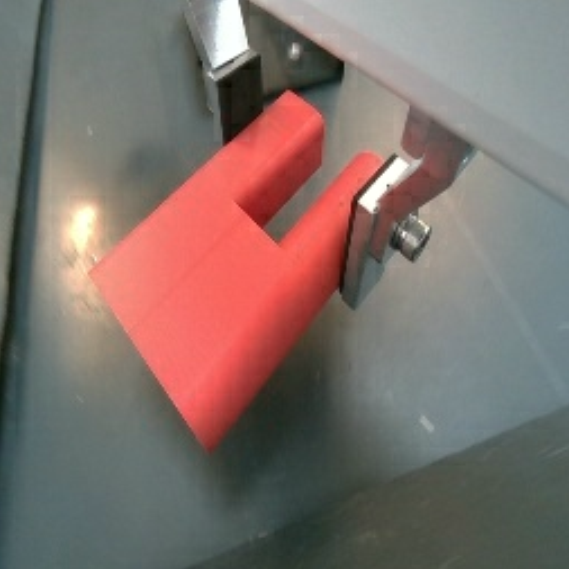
What's farther from the viewpoint: the spot at [282, 457] or the spot at [471, 306]?
The spot at [471, 306].
How far are the spot at [282, 457] and the spot at [212, 129] from each other?
7 inches.
Find the distance between the spot at [37, 160] and the camera.
9 inches.
depth from camera for the spot at [147, 136]
10 inches.
which is deeper the spot at [21, 518] or the spot at [212, 129]
The spot at [212, 129].
What depth does the camera see the spot at [163, 430] at?
6 inches.
need distance the spot at [147, 136] to the spot at [163, 430]
6 inches.
